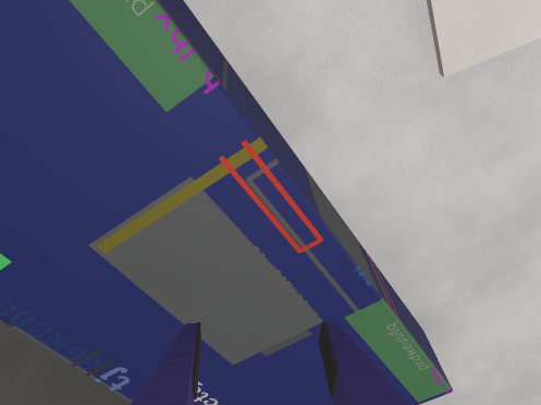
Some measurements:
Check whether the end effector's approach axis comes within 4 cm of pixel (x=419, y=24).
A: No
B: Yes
A

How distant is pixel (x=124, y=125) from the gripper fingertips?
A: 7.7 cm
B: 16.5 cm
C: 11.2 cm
A

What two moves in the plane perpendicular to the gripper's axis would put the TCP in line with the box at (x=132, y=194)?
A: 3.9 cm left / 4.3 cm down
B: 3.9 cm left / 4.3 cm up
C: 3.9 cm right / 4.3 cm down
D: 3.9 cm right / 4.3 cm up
B

